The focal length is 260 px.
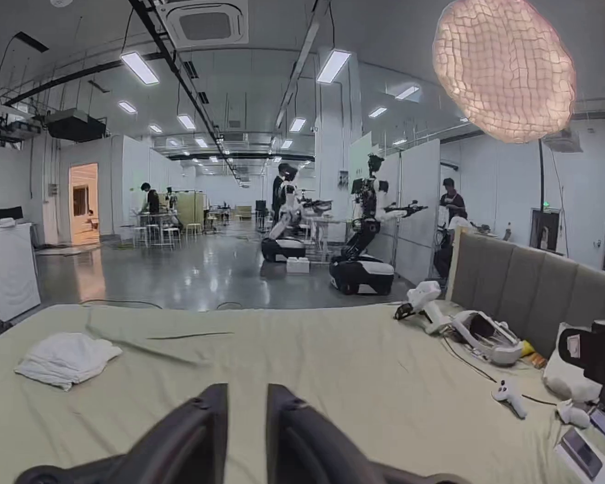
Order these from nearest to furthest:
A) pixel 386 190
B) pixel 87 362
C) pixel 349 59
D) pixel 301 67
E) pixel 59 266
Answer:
pixel 87 362
pixel 386 190
pixel 59 266
pixel 301 67
pixel 349 59

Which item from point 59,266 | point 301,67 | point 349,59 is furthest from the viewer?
point 349,59

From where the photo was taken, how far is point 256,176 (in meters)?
7.082

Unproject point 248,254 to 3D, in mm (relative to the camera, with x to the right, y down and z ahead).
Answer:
(-952, 219, 4562)

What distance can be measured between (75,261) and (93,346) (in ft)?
15.257

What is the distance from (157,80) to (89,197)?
4004mm

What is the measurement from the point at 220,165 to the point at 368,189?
5258 mm

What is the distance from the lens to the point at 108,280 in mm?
2715

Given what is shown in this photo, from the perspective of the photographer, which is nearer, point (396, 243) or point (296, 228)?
point (396, 243)

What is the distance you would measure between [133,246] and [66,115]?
147.03 inches

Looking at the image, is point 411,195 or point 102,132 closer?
point 411,195

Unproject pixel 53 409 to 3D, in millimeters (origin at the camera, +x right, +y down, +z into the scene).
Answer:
(-496, 333, 275)

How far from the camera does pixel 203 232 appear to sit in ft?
20.840

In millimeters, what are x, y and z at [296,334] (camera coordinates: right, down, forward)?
(-12, 295, 804)

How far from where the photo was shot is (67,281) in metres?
2.516

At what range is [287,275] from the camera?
134.32 inches

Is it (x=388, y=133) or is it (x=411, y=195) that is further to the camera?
(x=388, y=133)

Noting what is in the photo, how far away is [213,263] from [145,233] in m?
2.606

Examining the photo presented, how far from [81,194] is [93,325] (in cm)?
721.4

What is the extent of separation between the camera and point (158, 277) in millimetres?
2998

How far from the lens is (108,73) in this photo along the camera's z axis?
13.912ft

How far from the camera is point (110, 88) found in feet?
15.543

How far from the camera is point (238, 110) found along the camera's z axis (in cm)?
717.2
